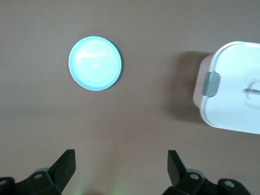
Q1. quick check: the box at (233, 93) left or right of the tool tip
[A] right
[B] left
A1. A

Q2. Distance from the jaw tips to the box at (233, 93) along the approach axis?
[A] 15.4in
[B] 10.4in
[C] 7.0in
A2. B

